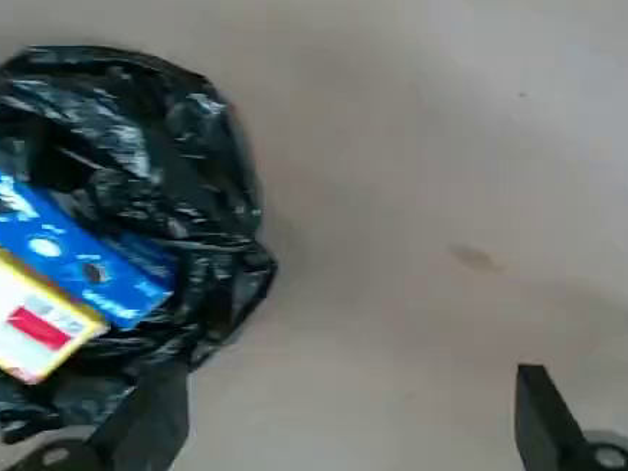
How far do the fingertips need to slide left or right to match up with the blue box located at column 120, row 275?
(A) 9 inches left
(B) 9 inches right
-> A
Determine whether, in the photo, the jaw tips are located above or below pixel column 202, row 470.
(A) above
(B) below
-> A
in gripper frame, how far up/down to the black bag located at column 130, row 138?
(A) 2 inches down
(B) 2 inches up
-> B
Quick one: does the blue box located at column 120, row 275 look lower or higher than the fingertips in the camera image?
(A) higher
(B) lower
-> A
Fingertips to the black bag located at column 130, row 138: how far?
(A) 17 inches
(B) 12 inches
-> B
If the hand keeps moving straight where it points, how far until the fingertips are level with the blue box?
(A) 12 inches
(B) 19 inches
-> A
